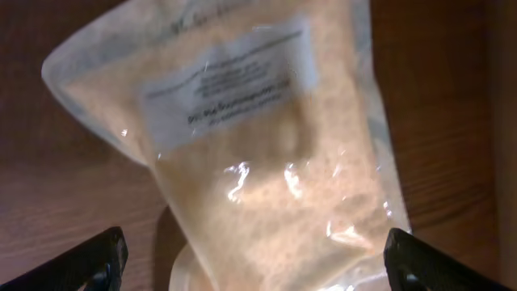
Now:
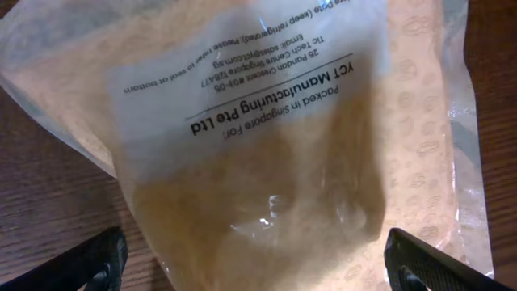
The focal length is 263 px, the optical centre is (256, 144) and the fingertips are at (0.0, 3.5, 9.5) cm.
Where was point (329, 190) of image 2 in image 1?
[279, 164]
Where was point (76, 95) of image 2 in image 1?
[114, 100]
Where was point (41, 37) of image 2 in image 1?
[86, 62]
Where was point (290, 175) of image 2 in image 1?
[251, 152]
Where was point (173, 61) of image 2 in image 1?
[176, 78]
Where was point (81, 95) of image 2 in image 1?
[117, 100]
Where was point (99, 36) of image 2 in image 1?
[127, 61]
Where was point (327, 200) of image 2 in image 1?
[279, 171]
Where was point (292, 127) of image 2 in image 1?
[252, 119]
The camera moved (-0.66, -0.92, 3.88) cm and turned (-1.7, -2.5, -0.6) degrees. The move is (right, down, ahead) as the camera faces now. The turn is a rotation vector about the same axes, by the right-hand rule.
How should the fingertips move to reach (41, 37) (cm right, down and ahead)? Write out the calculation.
Match in image 1: (86, 62)
Lens distortion: small
Without the rotation = (86, 62) rotated by (1.7, 2.5, 0.6) degrees = (101, 54)
Parallax in x = 101 − 41 = 60 px
Pixels from centre = 101 − 256 = -155 px
Depth = (focal length × move right − pixels from centre × move ahead) / parallax = (263 × (-0.66) − (-155) × 3.88) / 60 = (-173.58 − (-601.4)) / 60 = 427.82 / 60 = 7.1 cm
Right of the camera = (x − centre x) × depth / focal length = (41 − 256) × 7.1 / 263 = -5.8 cm
Down from the camera = (y − centre y) × depth / focal length = (37 − 144) × 7.1 / 263 = -2.9 cm
From the fingertips = (right, down, depth) − fingertips = (-5.8, -2.9, 7.1) − (0.0, 3.5, 9.5) = (-5.8, -6.4, -2.4) cm
Between the fingers? no
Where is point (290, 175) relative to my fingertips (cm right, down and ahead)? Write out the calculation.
Match in image 1: (251, 152)
Lens distortion: small
Without the rotation = (251, 152) rotated by (1.7, 2.5, 0.6) degrees = (262, 144)
Parallax in y = 144 − 175 = -31 px
Pixels from centre = 144 − 144 = 0 px
Depth = (focal length × move down − pixels from centre × move ahead) / parallax = (263 × (-0.92) − 0 × 3.88) / (-31) = (-241.96 − 0) / (-31) = -241.96 / (-31) = 7.8 cm
Right of the camera = (x − centre x) × depth / focal length = (290 − 256) × 7.8 / 263 = 1.0 cm
Down from the camera = (y − centre y) × depth / focal length = (175 − 144) × 7.8 / 263 = 0.9 cm
From the fingertips = (right, down, depth) − fingertips = (1.0, 0.9, 7.8) − (0.0, 3.5, 9.5) = (1.0, -2.6, -1.7) cm
Between the fingers? no
